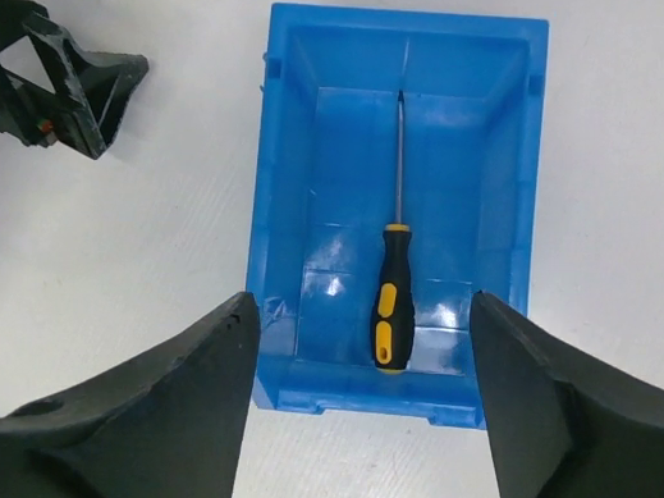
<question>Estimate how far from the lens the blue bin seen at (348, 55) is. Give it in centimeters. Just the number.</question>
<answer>34.1</answer>
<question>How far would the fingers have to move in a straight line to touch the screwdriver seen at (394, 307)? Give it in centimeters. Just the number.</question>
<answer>22.8</answer>
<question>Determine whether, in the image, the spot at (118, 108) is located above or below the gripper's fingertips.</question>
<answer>above</answer>
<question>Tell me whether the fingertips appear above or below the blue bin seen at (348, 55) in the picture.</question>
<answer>below</answer>
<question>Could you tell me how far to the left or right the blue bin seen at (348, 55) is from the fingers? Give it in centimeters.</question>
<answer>1.4 to the left</answer>
